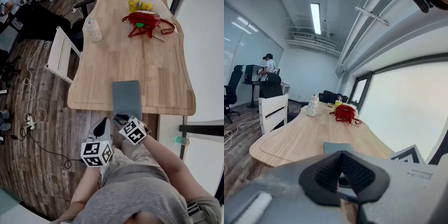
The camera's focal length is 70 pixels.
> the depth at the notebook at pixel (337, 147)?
32.4 cm.
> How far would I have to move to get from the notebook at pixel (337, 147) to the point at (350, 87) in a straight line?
244.4 cm.
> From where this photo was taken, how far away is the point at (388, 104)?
97.7 cm.
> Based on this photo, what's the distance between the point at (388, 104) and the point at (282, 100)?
131.4 cm.
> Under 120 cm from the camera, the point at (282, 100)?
Yes.
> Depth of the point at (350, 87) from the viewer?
248.6 cm.
